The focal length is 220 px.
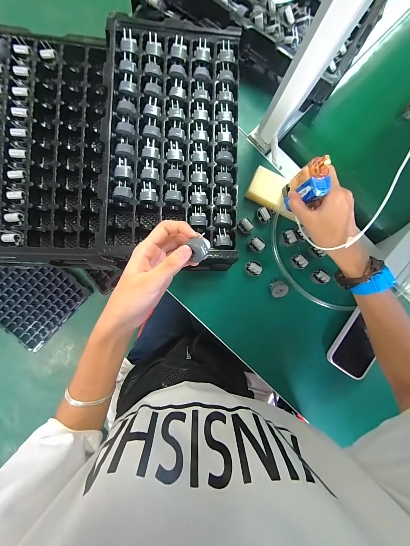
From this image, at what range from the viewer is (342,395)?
379 mm

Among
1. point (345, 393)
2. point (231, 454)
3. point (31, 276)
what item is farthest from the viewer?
point (31, 276)

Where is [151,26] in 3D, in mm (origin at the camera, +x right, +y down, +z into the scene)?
(-79, -367, 324)

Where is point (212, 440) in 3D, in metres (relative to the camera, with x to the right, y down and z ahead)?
(0.008, 0.191, 0.249)

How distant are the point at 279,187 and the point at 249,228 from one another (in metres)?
0.087

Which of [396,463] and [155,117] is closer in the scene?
[396,463]

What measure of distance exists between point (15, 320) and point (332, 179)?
4.386 feet

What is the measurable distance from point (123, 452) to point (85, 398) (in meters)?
0.102

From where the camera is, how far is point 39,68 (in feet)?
1.107

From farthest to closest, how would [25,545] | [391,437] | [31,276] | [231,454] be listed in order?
[31,276]
[391,437]
[231,454]
[25,545]

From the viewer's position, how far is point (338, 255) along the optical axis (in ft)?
1.020

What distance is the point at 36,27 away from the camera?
1377 millimetres

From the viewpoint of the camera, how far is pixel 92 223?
358mm

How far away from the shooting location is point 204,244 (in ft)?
0.756

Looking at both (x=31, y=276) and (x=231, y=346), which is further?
(x=31, y=276)

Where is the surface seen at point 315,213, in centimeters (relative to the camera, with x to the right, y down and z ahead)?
(15.6, -8.4, 31.0)

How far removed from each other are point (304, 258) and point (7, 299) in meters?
1.289

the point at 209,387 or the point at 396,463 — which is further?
the point at 209,387

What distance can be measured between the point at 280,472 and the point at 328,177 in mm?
346

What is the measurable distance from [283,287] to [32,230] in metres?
0.403

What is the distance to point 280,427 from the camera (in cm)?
29.2

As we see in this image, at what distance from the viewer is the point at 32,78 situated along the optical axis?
0.333m

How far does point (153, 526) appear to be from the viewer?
17.1 cm
